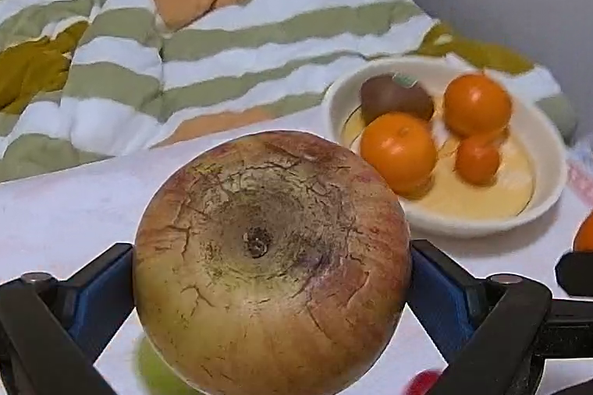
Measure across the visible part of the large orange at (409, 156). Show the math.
Physical size ~ 5.8 cm
Edge pixels: (374, 119), (430, 178)
Size in the image = sqrt((430 - 374)**2 + (178 - 119)**2) = 81 px
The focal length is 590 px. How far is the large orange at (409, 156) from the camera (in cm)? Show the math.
Distance from the camera = focal length * physical size / size in the image = 590 * 5.8 / 81 = 42.2 cm
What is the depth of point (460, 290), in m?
0.111
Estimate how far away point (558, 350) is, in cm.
9.2
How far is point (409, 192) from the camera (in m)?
0.422
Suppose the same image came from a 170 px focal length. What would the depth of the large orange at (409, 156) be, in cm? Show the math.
Distance from the camera = focal length * physical size / size in the image = 170 * 5.8 / 81 = 12.2 cm
